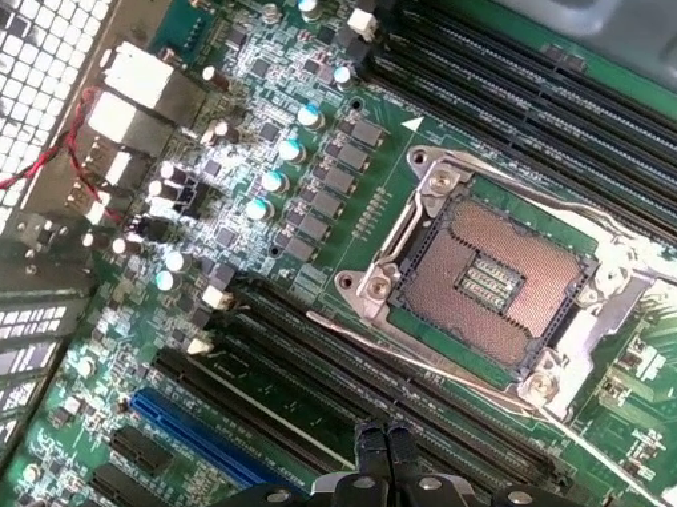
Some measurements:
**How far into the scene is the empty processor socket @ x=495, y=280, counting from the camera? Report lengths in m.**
roughly 0.196 m

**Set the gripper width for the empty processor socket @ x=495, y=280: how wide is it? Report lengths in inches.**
roughly 2.4 in

